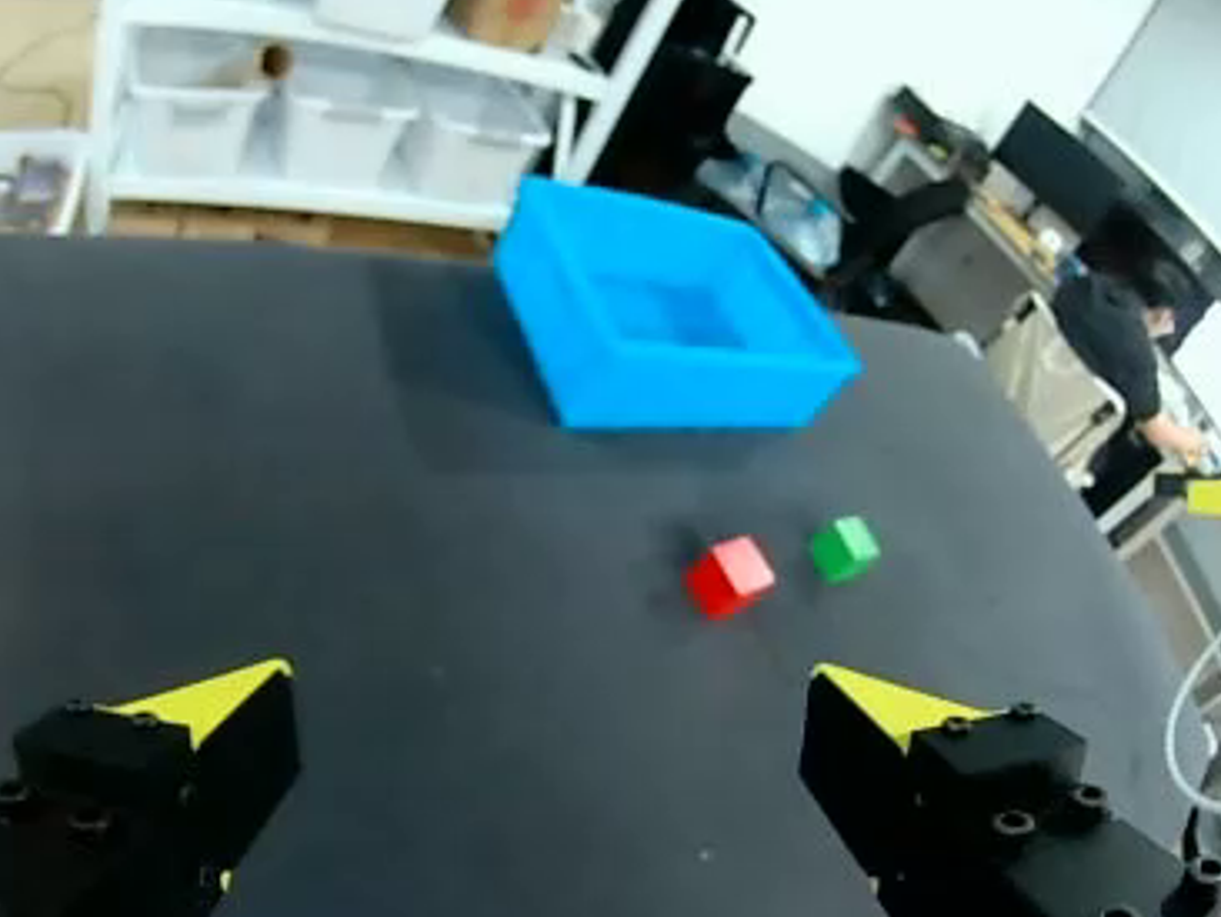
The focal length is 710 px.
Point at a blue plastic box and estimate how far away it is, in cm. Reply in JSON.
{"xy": [672, 385], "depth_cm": 41.4}
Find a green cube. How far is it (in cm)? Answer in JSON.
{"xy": [845, 551], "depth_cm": 40.7}
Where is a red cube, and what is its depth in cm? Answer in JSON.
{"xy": [728, 575], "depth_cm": 34.7}
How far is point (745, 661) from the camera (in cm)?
34.9
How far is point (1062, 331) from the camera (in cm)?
161.9
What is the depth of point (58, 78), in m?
1.61
